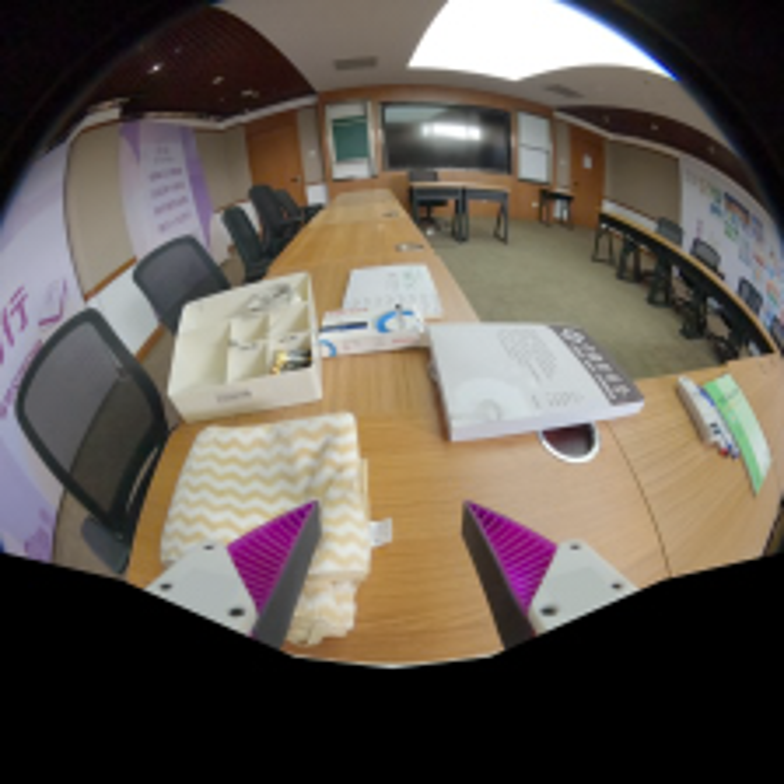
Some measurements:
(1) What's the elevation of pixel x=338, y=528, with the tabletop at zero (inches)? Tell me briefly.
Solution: Relative to the tabletop, the height of pixel x=338, y=528 is 2.1 inches.
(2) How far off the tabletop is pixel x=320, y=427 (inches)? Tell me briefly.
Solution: Pixel x=320, y=427 is 2.7 inches above the tabletop.
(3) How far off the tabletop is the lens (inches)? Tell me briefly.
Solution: The camera is 10.4 inches above the tabletop.
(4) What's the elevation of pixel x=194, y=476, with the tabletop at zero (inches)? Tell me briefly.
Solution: Measured up from the tabletop, pixel x=194, y=476 is at 2.6 inches.
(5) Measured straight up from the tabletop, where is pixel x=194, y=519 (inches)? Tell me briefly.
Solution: Pixel x=194, y=519 is 2.5 inches above the tabletop.
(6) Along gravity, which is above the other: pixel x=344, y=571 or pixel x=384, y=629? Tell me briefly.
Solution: Of pixel x=344, y=571 and pixel x=384, y=629, pixel x=344, y=571 is higher.
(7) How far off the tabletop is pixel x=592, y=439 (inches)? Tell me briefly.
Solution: Measured up from the tabletop, pixel x=592, y=439 is at 0.0 inches.
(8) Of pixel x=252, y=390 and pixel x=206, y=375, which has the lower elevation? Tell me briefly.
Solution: The one that's lower is pixel x=206, y=375.
